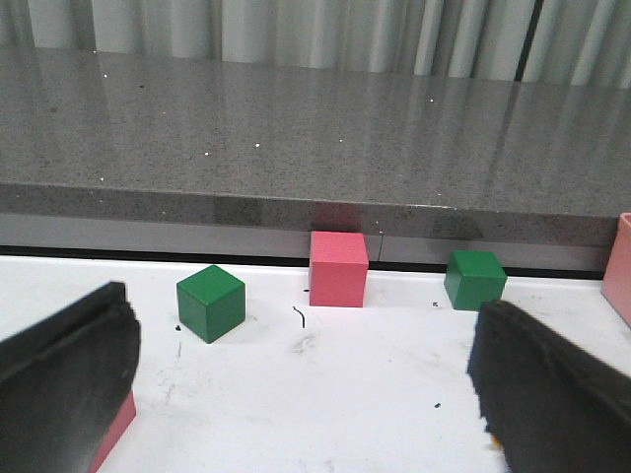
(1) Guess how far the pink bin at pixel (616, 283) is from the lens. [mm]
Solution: About 551 millimetres from the camera.
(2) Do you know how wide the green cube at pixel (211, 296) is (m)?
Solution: Something like 0.072 metres.
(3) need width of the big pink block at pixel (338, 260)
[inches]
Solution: Close to 2.4 inches.
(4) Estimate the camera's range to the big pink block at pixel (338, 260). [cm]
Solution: I'd estimate 50.2 centimetres.
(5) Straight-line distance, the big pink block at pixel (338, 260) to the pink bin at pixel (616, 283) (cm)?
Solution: Close to 32.1 centimetres.
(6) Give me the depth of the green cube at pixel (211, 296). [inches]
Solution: The camera is 18.0 inches from the green cube at pixel (211, 296).
